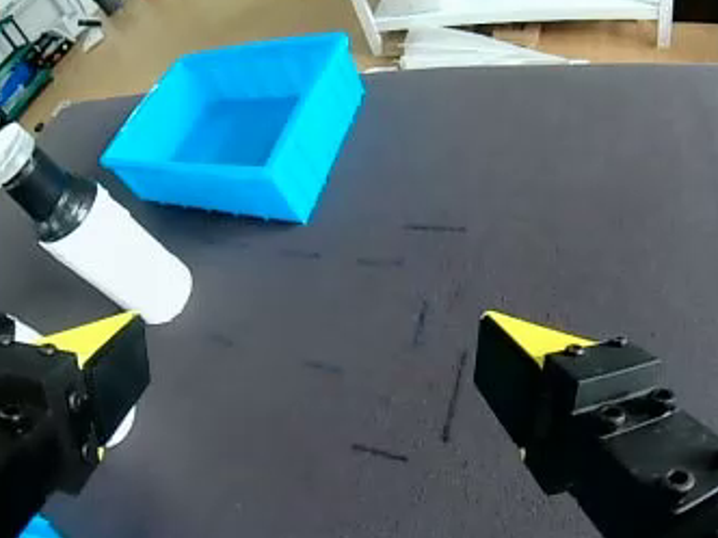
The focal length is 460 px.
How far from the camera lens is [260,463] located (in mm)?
282

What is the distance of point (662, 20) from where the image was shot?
1087mm

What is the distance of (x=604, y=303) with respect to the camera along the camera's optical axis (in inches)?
10.24

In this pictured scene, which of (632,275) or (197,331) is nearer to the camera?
(632,275)

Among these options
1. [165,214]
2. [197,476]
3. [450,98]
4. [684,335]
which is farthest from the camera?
[165,214]

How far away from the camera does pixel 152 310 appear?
1.144 feet

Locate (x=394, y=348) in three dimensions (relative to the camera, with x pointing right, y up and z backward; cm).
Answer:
(2.3, -5.3, -29.6)

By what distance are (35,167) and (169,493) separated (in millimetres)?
243

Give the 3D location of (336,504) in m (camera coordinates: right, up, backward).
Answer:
(-0.011, -0.147, -0.255)

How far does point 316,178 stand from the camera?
37.2 centimetres

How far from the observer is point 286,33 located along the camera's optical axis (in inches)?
80.77

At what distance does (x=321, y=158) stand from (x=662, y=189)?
27.3cm

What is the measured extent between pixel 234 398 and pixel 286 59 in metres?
0.320

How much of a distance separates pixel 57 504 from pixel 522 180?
18.61 inches

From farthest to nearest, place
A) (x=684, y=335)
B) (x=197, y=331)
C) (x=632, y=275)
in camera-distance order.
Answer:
(x=197, y=331) > (x=632, y=275) > (x=684, y=335)

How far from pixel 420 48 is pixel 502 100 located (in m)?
1.201

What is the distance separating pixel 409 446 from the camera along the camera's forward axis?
261mm

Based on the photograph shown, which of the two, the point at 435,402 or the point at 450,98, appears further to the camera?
the point at 450,98

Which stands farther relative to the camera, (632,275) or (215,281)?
(215,281)

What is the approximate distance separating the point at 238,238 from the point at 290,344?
118mm

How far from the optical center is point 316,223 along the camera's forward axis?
0.368m

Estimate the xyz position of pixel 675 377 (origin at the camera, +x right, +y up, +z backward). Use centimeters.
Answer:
(18.4, -7.6, -21.9)

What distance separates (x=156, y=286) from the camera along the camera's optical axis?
0.337 metres
